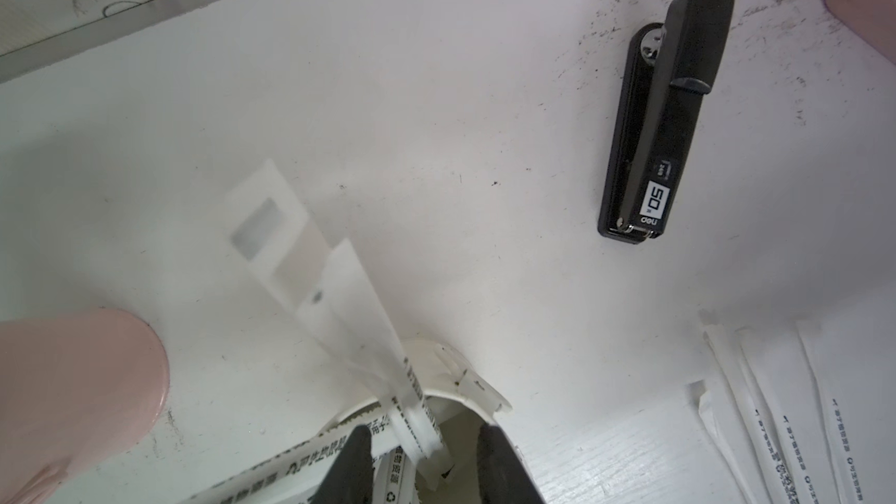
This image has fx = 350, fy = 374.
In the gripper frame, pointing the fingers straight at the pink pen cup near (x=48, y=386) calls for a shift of 18.4 cm to the left and 4.3 cm down.
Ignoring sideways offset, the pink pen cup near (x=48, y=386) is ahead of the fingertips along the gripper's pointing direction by 5.8 cm.
